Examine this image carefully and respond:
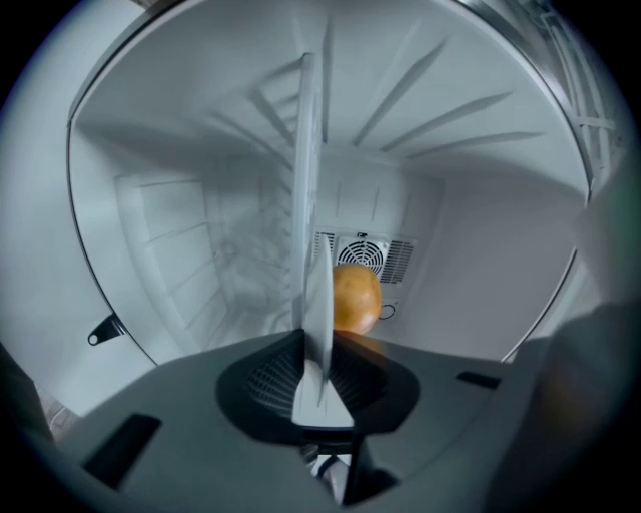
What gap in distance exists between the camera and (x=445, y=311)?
0.20 metres

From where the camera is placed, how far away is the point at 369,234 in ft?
0.81

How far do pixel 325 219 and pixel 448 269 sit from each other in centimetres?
21.9

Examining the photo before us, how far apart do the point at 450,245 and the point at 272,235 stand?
29.6 cm

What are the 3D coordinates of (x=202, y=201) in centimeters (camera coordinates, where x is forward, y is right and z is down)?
(18.4, -17.4, -8.1)

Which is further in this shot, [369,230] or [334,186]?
[369,230]

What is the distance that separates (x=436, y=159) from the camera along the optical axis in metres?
0.14

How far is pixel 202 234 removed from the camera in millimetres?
196

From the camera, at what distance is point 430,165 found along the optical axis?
0.17m

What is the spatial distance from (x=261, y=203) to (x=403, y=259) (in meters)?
0.27

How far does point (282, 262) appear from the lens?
27.3cm

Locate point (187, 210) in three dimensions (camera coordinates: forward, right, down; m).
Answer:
(0.159, -0.177, -0.061)

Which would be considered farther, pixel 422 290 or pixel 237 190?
pixel 422 290

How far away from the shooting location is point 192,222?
172 mm

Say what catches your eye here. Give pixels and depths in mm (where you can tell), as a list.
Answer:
- fan grille (364,253): 252 mm
- orange (353,297)

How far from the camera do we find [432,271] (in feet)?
0.79

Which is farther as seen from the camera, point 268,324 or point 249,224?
point 268,324

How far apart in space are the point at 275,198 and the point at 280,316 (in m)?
0.26
